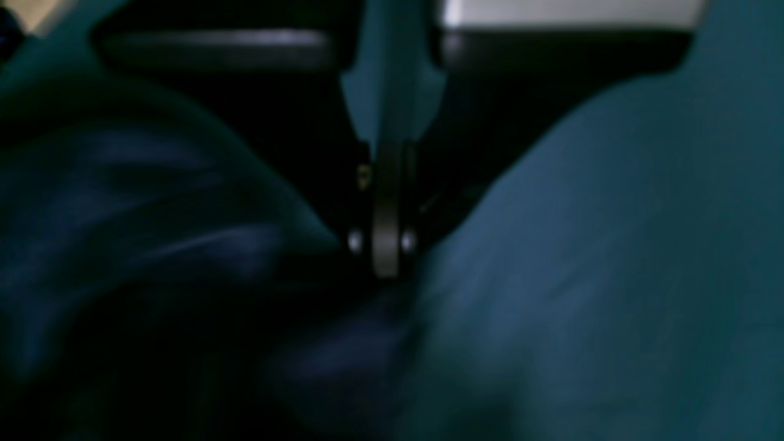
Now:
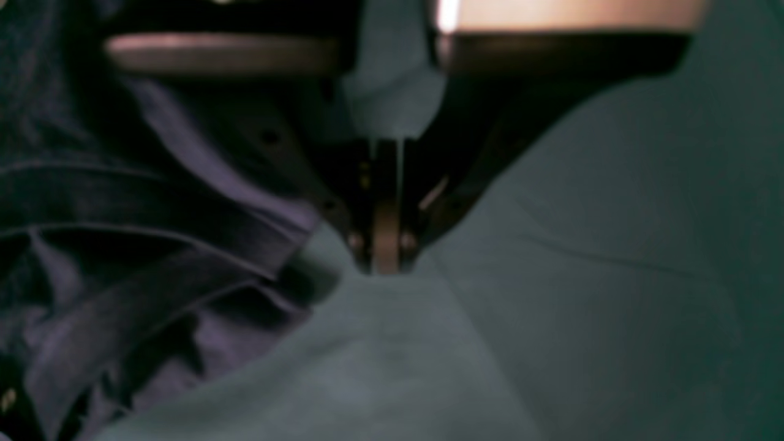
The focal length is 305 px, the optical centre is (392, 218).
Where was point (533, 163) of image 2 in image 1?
[744, 217]
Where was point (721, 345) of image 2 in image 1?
out of view
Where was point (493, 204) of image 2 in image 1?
[724, 289]
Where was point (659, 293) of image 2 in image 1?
out of view
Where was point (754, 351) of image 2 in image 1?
out of view
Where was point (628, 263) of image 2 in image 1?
out of view
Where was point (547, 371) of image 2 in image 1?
out of view
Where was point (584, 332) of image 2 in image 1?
out of view
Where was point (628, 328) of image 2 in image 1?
out of view
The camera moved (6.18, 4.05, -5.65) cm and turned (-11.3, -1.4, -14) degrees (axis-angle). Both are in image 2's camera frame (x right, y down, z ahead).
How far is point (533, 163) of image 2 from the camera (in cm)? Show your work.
Match in image 1: (744, 217)
Lens distortion: too large to triangulate
Depth by eye ≈ 18.2 cm
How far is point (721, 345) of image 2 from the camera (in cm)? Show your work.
Match in image 1: out of view, so can't triangulate
Depth by eye ≈ 19.4 cm
